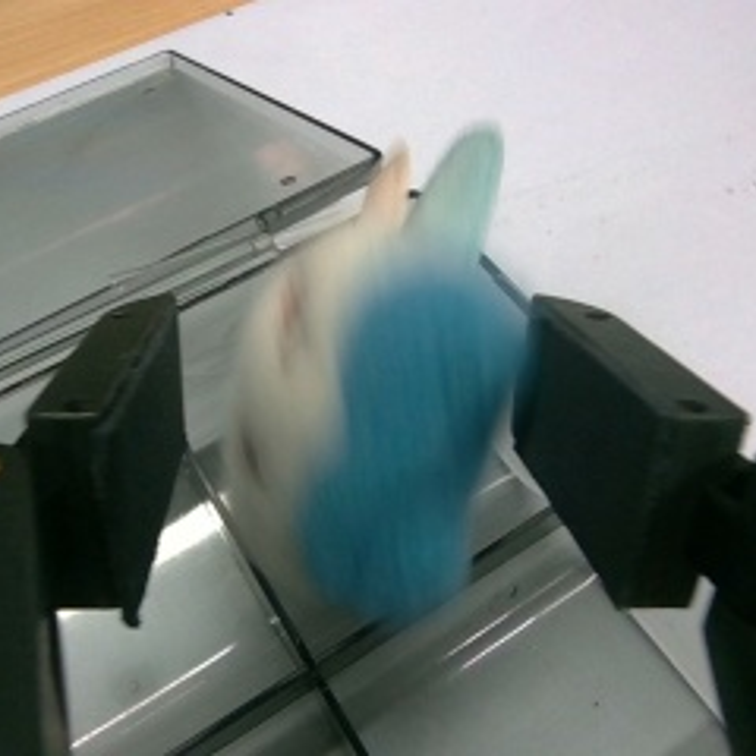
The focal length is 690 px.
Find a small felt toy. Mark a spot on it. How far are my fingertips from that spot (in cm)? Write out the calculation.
Where the fingertips would meet: at (363, 390), depth ≈ 11.2 cm
Small felt toy: at (382, 338), depth ≈ 10.3 cm
Ahead = object depth − fingertip depth = 10.3 − 11.2 = -0.9 cm
Right of the fingertips ≈ 0.2 cm
Down from the fingertips ≈ -0.8 cm
Straight-line distance = √(ahead² + right² + down²) = √((-0.9)² + 0.2² + (-0.8)²) = 1.2 cm
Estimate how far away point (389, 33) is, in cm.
23.8
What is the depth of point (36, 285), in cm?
18.4
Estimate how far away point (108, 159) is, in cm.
20.8
